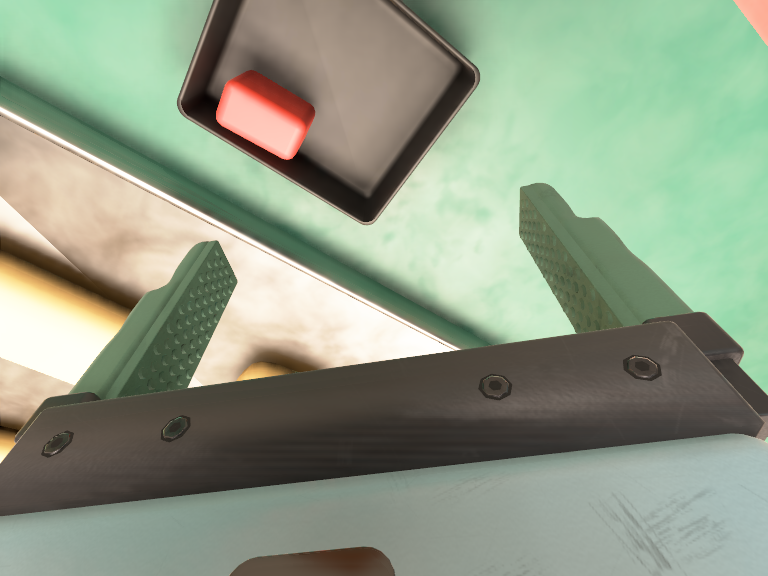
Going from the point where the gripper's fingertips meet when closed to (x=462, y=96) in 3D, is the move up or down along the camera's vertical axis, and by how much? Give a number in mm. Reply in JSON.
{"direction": "up", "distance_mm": 94}

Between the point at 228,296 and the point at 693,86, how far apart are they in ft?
1.08

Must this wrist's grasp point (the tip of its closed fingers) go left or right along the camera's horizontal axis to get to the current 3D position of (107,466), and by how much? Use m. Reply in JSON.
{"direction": "left", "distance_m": 0.036}

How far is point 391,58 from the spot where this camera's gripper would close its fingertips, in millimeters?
169

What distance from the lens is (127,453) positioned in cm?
6.2

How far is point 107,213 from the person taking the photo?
1.034 ft

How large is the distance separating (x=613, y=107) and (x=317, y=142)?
211mm

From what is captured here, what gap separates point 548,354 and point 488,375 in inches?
0.40

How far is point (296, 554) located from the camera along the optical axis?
0.04 m

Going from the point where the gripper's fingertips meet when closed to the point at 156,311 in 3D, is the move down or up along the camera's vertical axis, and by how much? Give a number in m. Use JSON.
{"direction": "down", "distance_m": 0.026}

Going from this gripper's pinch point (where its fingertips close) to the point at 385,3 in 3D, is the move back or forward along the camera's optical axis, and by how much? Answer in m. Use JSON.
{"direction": "forward", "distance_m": 0.091}

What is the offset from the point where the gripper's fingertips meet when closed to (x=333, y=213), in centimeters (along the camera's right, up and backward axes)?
(-3.5, 4.2, -17.6)

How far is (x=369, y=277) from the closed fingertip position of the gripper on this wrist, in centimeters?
21.5

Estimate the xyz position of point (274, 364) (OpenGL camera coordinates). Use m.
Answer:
(-0.108, -0.076, -0.398)

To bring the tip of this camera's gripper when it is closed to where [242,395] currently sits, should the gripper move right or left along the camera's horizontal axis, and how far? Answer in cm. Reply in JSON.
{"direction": "left", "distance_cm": 1.8}

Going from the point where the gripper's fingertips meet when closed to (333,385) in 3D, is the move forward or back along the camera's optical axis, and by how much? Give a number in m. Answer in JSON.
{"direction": "back", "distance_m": 0.086}

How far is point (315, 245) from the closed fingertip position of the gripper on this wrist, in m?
0.20

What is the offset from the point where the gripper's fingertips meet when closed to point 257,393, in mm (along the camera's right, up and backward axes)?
(-15, -37, 84)

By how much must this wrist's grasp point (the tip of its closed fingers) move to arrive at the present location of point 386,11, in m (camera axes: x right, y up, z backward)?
(0.007, 0.149, -0.094)

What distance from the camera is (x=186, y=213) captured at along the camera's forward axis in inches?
12.46
